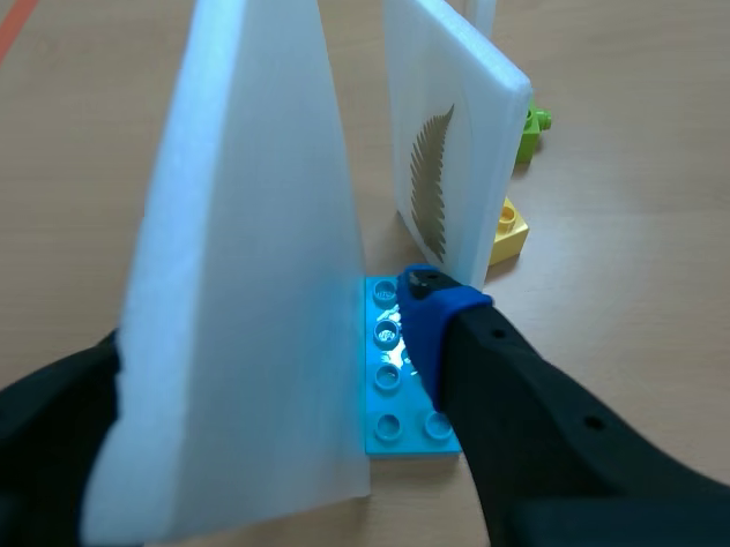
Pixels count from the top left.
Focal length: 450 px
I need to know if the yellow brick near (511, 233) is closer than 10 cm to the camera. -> No.
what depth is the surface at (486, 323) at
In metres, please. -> In this image, the depth of the surface at (486, 323) is roughly 0.089 m.
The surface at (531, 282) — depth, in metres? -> From the lens, the surface at (531, 282) is about 0.194 m away.
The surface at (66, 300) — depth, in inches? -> Relative to the camera, the surface at (66, 300) sits at a depth of 8.7 in.
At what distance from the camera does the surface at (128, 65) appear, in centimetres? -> The camera sees the surface at (128, 65) at a depth of 30.3 cm.
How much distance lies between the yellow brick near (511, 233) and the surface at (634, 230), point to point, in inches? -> The direct distance between the yellow brick near (511, 233) and the surface at (634, 230) works out to 2.4 in.
